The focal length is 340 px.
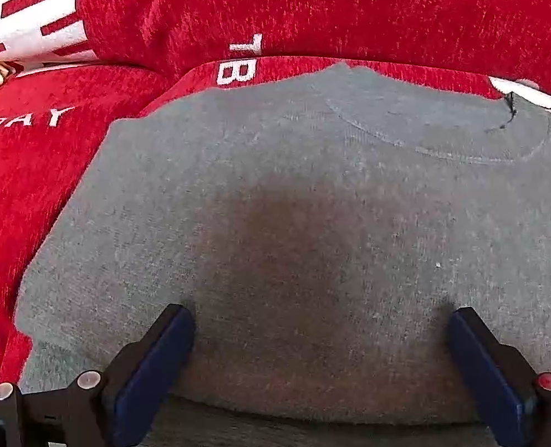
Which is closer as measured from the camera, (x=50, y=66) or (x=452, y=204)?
(x=452, y=204)

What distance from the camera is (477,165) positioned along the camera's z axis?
6.56 inches

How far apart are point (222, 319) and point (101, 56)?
1.040 ft

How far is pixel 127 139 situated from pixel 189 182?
0.216 feet

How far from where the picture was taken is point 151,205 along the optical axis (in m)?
0.164

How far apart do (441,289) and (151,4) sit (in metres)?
0.306

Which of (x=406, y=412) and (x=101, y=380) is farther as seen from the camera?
(x=406, y=412)

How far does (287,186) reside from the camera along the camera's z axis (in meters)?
0.163

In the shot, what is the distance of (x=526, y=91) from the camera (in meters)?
0.217

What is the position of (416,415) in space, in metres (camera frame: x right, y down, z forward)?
(0.045, 0.066, 0.096)

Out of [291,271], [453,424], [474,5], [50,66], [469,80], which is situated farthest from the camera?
[50,66]

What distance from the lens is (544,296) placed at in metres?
0.115

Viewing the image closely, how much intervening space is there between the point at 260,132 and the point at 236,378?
13.2cm

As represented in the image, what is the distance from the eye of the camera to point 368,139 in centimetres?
18.2

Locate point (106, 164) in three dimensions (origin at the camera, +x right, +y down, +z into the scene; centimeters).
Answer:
(-10.2, -3.4, 18.6)

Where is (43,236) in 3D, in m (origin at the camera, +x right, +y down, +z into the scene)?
(-0.159, 0.010, 0.194)

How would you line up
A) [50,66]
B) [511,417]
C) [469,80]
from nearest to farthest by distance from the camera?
[511,417] < [469,80] < [50,66]

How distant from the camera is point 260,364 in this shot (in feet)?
0.372

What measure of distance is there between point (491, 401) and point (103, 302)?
0.478ft

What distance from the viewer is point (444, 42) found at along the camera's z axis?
209 mm

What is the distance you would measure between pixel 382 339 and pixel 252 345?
0.155 feet

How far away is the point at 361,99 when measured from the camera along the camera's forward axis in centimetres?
20.5
